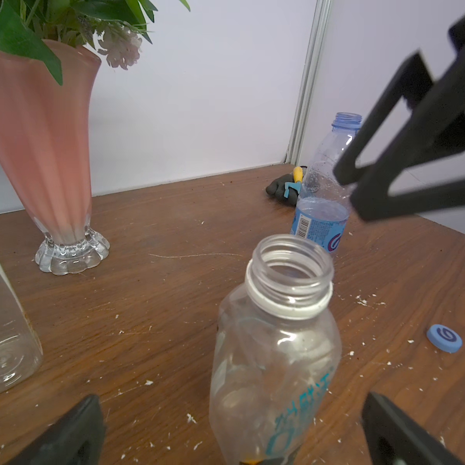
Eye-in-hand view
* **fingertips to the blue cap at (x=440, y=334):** 325 mm
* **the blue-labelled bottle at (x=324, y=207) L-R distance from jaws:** right 122 mm
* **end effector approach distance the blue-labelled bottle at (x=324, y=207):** 256 mm
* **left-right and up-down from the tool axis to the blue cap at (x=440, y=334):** right 248 mm, down 127 mm
